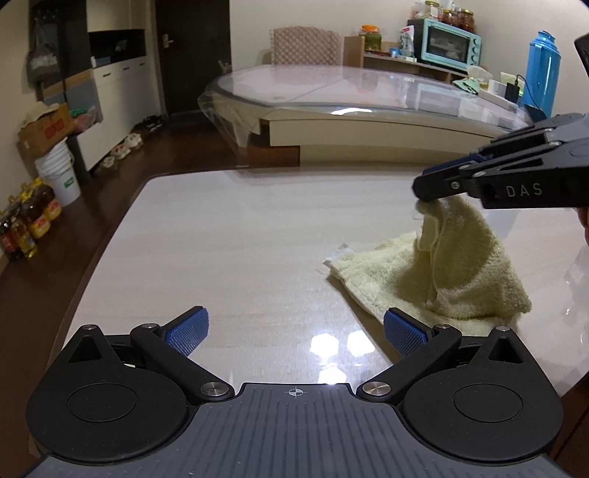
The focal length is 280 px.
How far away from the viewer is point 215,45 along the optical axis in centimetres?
247.8

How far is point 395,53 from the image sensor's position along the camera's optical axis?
4.595 feet

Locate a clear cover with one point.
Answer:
(350, 99)

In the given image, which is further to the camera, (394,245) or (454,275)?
(394,245)

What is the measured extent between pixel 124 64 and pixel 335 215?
2974 millimetres

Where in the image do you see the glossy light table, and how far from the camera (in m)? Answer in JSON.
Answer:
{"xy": [236, 250], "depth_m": 0.262}

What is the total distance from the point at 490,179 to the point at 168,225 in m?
0.304

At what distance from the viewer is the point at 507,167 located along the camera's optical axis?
0.115m

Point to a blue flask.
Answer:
[543, 70]

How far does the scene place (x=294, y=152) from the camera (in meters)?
0.408

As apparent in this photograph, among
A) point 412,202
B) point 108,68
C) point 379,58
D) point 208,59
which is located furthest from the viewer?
point 208,59

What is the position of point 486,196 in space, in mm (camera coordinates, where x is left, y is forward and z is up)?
(-108, 127, 25)

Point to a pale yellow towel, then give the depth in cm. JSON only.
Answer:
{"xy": [453, 272], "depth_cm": 19.2}

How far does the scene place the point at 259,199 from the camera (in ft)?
1.093

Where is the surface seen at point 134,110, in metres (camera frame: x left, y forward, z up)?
(1.699, 2.317, 1.384)

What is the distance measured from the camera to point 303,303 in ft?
0.702

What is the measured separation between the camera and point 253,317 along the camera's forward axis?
203mm

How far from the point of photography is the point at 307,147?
0.407m

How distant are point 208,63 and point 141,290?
3312 millimetres

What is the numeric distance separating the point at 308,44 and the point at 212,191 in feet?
5.002

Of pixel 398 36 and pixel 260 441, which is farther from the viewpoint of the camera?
pixel 398 36
